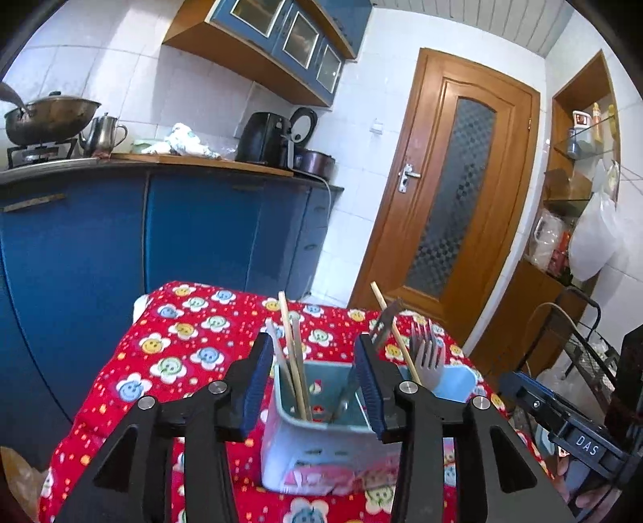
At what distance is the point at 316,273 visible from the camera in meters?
1.74

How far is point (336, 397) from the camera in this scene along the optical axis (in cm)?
18.7

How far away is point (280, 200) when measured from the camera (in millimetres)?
994

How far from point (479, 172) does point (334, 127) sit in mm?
953

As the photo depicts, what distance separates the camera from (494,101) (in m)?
0.93

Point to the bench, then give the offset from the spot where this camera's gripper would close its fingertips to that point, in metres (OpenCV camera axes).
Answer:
(169, 362), offset (-0.170, 0.066, 0.108)

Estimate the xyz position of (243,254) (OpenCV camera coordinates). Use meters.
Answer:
(-0.275, -0.081, 0.916)

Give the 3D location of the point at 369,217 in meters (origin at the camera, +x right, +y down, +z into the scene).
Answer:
(0.331, -0.364, 1.499)

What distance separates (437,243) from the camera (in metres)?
1.36

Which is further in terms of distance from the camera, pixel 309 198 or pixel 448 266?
pixel 448 266

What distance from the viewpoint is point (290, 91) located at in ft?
3.85

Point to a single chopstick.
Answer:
[394, 328]

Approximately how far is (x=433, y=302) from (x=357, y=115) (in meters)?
1.29

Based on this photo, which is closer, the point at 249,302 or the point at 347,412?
the point at 347,412

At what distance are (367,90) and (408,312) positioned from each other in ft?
4.83

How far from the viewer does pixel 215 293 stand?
0.41 m

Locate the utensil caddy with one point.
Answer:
[322,443]

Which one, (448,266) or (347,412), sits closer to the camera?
(347,412)

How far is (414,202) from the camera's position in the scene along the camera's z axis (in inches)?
52.76

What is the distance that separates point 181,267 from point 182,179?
25.5cm
